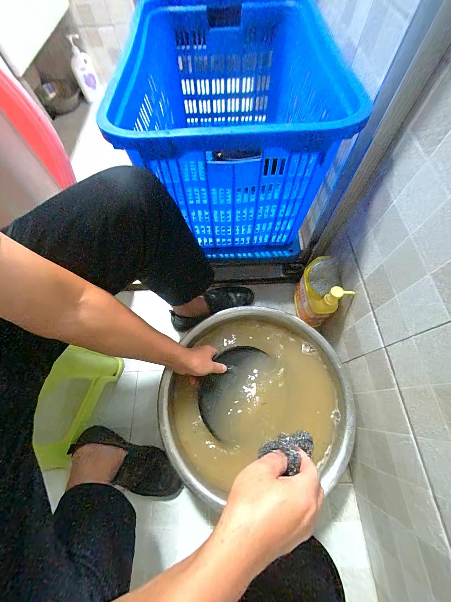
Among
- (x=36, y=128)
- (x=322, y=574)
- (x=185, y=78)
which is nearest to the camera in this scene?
(x=322, y=574)

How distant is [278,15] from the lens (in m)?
0.647

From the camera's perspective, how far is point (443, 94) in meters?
0.311

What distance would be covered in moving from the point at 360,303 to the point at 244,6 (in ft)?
2.595

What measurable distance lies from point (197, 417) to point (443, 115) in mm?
700

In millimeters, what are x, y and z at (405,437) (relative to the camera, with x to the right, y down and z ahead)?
(316, 239, 400)

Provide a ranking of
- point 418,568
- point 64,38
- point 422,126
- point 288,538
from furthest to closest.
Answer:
point 64,38
point 418,568
point 422,126
point 288,538

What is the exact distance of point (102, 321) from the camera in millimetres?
366

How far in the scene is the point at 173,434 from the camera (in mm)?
545

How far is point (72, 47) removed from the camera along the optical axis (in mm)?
1112

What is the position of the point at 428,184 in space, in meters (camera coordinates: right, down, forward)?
(0.304, -0.174, 0.341)

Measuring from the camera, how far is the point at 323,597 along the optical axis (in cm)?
48.1

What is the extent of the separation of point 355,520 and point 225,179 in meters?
0.861

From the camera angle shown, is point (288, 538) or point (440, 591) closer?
point (288, 538)

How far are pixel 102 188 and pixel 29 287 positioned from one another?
177 mm

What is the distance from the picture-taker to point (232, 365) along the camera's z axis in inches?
23.26

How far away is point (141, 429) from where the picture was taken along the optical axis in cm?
64.1

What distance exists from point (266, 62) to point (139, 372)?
1.108 meters

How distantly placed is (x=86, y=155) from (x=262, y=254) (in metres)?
1.485

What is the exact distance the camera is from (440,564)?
0.343 metres

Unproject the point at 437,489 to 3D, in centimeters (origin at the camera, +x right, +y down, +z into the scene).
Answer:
(31.6, 28.1, 33.9)

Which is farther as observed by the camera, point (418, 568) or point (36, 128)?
point (36, 128)

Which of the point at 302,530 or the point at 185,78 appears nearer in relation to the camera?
the point at 302,530
